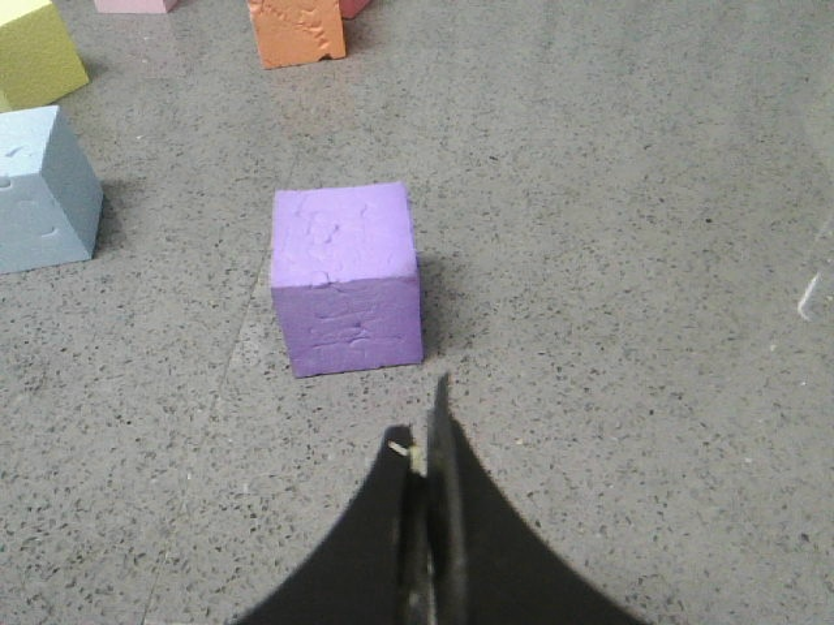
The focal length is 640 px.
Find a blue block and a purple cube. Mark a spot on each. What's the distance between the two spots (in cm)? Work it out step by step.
Blue block: at (50, 189), depth ≈ 31.5 cm
Purple cube: at (345, 280), depth ≈ 24.9 cm
Offset in the image plane ≈ 15.7 cm
Depth offset = 31.5 − 24.9 = 6.6 cm
Straight-line distance = √(offset in the image plane² + depth offset²) = √(15.7² + 6.6²) = 17.0 cm
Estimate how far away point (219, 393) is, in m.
0.29
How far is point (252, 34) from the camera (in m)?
0.52
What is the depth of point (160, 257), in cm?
34.8
